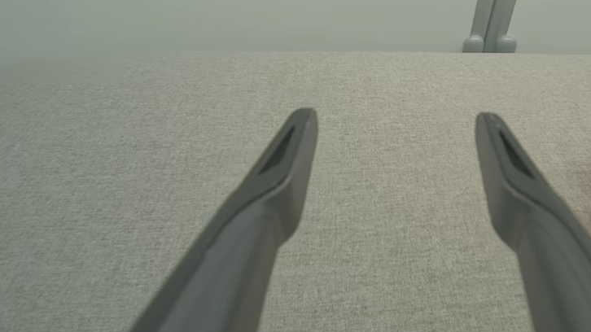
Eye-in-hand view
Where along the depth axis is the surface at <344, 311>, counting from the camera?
around 7.9 inches

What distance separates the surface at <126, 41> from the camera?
around 27.8 inches

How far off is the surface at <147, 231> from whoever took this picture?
around 9.6 inches

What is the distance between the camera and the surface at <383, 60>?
around 14.4 inches

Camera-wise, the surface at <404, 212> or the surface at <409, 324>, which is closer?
the surface at <409, 324>

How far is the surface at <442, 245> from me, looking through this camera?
around 8.4 inches

